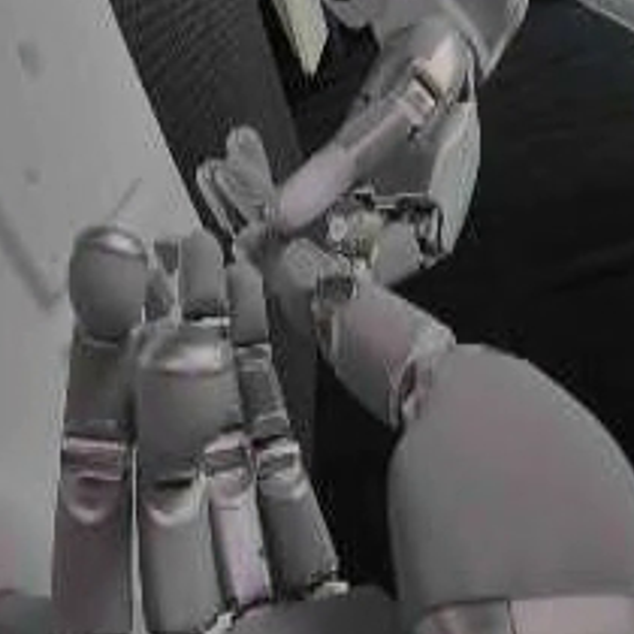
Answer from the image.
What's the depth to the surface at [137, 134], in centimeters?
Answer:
25.3
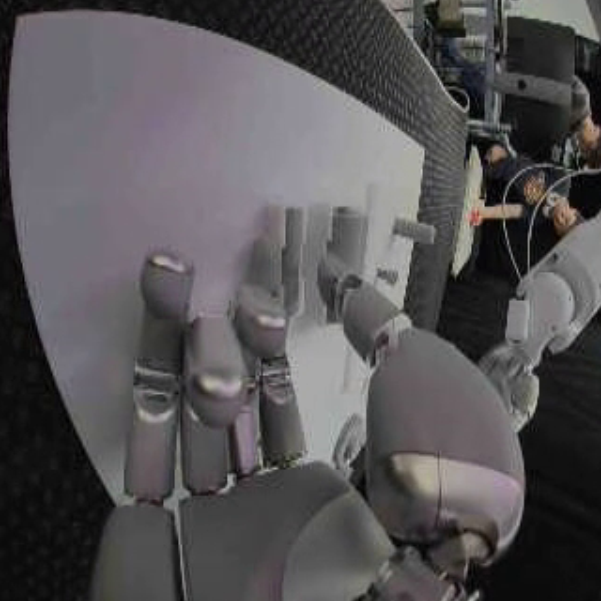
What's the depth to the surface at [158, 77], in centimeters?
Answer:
7.7
